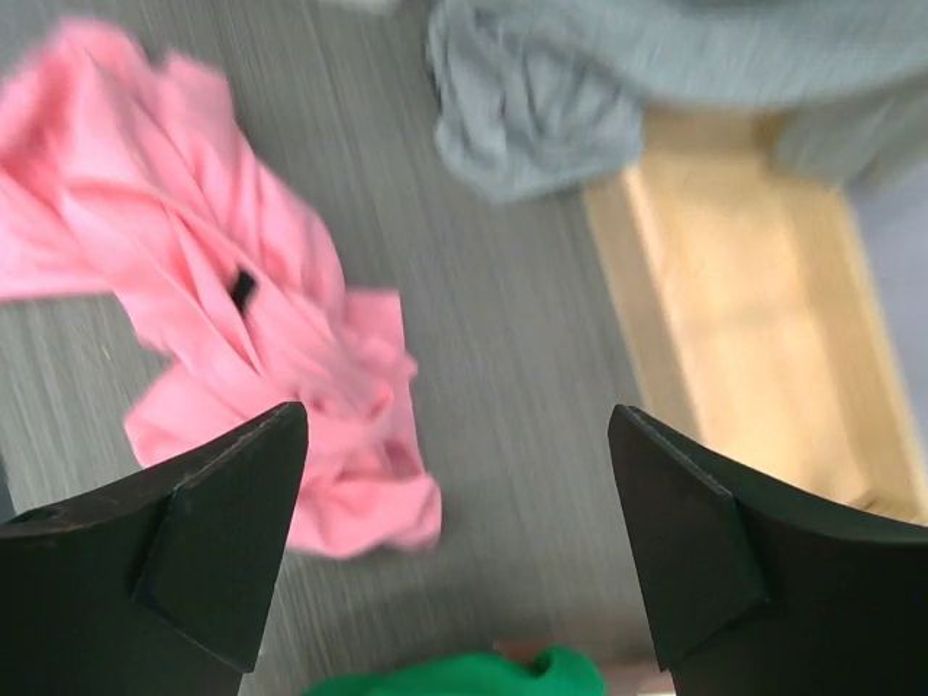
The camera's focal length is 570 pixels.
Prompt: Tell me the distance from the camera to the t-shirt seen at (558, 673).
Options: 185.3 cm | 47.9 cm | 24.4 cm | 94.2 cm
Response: 24.4 cm

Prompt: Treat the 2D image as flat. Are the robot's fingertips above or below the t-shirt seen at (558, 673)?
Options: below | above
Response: above

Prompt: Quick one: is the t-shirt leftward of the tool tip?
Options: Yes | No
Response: No

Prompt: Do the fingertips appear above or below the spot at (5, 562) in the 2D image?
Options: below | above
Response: above

